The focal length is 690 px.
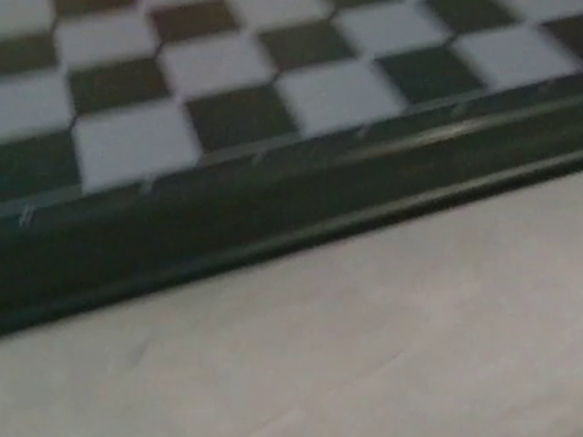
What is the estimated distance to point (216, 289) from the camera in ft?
0.844

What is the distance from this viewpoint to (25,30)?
0.323 m

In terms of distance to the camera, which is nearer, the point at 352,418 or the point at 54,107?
the point at 352,418

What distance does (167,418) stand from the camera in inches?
8.64

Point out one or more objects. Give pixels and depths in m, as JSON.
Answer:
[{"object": "black-and-grey folding chessboard", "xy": [317, 98], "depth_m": 0.271}]

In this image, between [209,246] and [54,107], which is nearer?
[209,246]

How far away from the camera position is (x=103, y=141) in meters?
0.259

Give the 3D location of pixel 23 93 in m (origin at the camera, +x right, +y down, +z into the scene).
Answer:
(-0.106, -0.049, 0.285)

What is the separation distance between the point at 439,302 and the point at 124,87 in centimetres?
15.0

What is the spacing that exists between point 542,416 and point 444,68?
14.5cm

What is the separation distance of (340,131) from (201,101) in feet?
0.189

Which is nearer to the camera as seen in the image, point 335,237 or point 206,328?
point 206,328

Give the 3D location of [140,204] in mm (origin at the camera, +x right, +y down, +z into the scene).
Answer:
(-50, -4, 234)

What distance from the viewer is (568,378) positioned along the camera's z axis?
8.52 inches

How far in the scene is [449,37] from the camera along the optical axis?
29.8cm

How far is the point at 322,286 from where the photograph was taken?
0.255 meters

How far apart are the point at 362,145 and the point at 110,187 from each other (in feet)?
0.292

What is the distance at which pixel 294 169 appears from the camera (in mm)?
243
